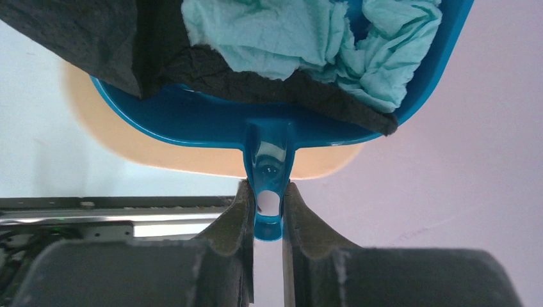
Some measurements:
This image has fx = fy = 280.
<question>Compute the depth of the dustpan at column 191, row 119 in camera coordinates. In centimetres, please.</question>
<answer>About 10.6cm.</answer>
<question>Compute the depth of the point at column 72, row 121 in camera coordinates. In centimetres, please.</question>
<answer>About 36.1cm.</answer>
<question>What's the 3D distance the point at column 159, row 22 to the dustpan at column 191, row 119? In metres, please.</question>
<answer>About 0.035m.</answer>
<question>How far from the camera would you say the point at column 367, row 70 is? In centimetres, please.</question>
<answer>About 10.3cm.</answer>
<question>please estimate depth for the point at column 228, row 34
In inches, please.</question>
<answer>About 3.7in.</answer>
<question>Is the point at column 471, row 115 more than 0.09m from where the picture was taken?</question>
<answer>Yep.</answer>
